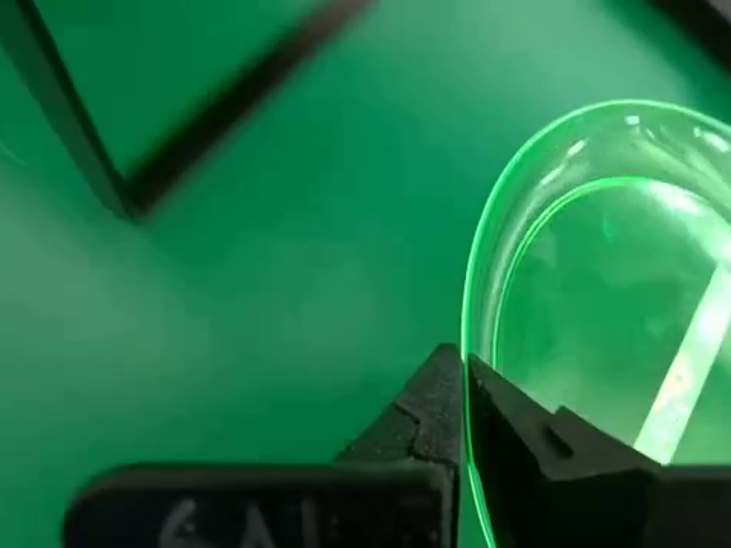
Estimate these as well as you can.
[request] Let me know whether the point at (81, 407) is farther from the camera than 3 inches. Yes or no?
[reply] Yes.
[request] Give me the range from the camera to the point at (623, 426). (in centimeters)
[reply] 13.5 centimeters.
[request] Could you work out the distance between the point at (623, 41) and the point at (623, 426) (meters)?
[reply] 0.146 meters.
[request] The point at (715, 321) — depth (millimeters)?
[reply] 151 millimeters.
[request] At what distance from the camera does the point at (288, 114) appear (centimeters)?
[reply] 13.9 centimeters.
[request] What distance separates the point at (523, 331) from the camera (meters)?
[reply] 0.136 meters.
